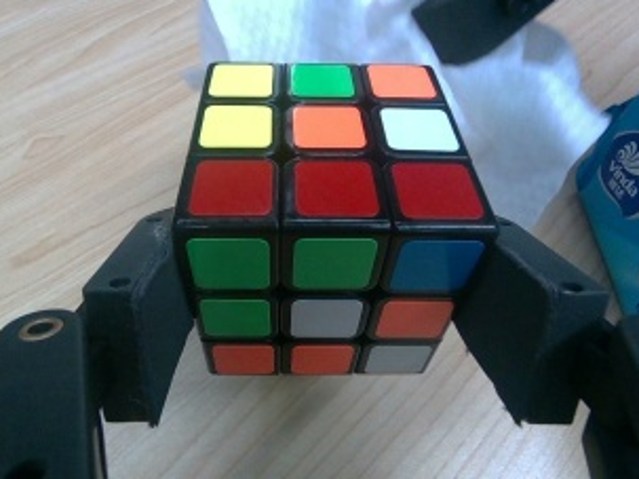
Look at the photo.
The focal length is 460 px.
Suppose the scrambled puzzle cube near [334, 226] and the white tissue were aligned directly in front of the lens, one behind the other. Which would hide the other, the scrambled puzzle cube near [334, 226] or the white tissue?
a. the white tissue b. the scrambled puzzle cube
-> b.
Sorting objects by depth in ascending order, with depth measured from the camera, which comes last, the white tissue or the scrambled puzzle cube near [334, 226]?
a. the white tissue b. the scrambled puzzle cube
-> a.
